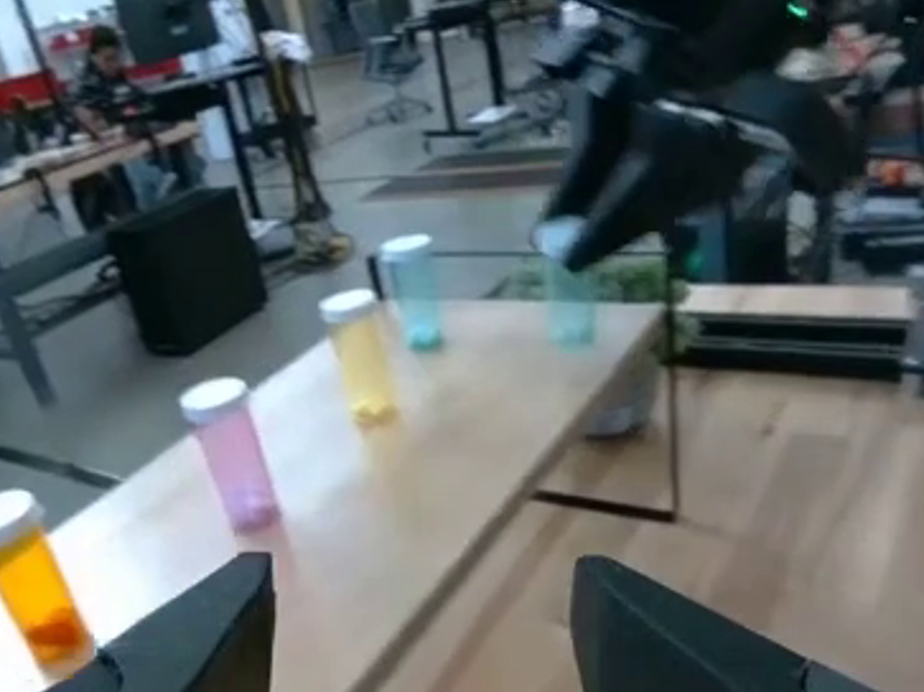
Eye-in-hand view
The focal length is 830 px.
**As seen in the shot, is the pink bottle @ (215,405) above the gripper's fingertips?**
Yes.

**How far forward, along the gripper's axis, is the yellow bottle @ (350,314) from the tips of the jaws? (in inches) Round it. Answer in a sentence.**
The along-axis distance from the fingertips to the yellow bottle @ (350,314) works out to 12 inches.

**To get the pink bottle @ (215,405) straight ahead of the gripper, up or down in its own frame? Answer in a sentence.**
In the gripper's frame, pointing straight at the pink bottle @ (215,405) requires the gripper to move down.

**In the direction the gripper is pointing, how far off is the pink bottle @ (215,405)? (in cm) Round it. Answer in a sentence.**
Measured along the approach axis, the fingertips are short of the pink bottle @ (215,405) by 21 centimeters.

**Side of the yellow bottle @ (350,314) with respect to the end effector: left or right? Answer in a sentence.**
To reach the yellow bottle @ (350,314), the hand has to go left.

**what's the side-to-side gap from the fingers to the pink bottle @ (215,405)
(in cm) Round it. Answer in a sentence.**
The arm's lateral step to align the jaws with the pink bottle @ (215,405) is 7 centimeters left.

